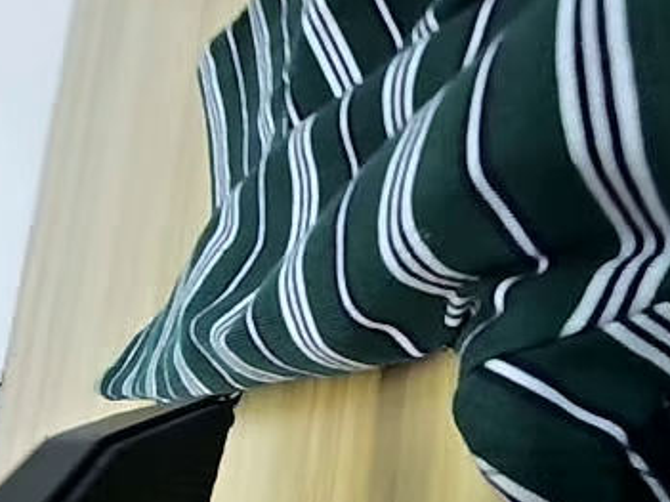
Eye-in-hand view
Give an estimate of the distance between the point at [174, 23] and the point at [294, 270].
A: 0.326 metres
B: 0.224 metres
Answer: A: 0.326 metres
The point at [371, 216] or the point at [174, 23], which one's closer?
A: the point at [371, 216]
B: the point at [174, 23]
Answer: A: the point at [371, 216]
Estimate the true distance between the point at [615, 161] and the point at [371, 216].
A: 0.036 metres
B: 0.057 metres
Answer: B: 0.057 metres
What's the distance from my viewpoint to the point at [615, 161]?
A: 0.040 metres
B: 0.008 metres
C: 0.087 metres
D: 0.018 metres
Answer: C: 0.087 metres
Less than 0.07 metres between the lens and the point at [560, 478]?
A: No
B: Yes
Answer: A: No
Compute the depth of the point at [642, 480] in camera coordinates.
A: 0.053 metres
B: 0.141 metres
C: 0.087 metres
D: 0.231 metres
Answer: C: 0.087 metres
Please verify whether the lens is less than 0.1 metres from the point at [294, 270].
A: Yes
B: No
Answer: B: No
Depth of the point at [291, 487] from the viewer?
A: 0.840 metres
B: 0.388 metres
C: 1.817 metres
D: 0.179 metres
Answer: D: 0.179 metres
